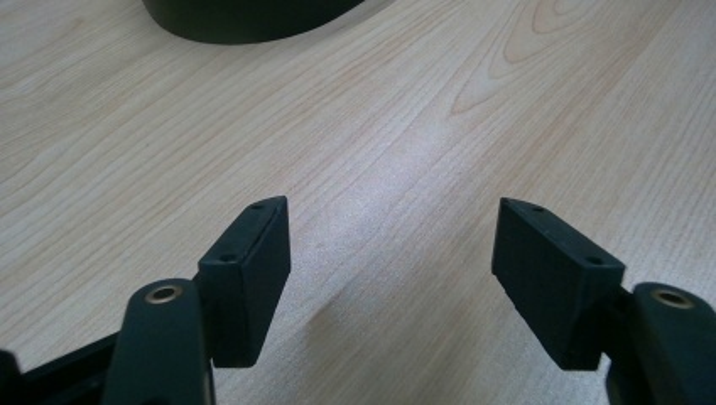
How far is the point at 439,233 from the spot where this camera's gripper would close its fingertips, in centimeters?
2.7

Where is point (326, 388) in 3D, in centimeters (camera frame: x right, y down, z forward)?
(-0.9, 5.5, 10.7)

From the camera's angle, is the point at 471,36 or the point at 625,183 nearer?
the point at 625,183

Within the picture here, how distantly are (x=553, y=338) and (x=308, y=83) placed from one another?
0.151 meters

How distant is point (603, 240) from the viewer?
127 millimetres

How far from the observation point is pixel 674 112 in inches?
6.12

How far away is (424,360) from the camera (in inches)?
4.33

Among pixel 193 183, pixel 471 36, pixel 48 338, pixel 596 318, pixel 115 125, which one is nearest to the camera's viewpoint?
pixel 596 318

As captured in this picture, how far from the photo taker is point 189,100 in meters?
0.178

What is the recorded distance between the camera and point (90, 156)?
0.532 feet

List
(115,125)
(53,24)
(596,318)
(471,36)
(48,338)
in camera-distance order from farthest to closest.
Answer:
(53,24) → (471,36) → (115,125) → (48,338) → (596,318)

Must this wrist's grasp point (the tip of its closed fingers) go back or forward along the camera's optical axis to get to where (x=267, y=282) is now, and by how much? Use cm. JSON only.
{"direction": "back", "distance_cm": 3.2}

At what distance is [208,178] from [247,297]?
0.317ft

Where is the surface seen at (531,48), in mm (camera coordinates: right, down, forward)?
(87, -78, 184)

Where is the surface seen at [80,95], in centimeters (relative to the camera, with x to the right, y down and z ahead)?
(-14.1, -5.5, 18.5)

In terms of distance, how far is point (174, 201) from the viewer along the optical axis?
0.146m

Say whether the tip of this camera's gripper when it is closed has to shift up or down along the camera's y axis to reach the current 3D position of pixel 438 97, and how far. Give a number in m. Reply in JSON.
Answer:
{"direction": "up", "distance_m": 0.056}

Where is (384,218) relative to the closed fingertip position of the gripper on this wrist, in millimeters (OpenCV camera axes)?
(0, -2, 23)

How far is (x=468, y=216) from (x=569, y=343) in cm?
6.9

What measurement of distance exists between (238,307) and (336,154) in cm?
9.6

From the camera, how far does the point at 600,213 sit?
133 millimetres

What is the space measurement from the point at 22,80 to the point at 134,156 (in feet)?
0.320

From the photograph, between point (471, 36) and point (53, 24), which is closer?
point (471, 36)

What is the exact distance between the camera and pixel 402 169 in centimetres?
14.8

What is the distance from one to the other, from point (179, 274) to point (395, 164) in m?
0.091

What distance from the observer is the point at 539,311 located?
0.260ft

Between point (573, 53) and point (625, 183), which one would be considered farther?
point (573, 53)
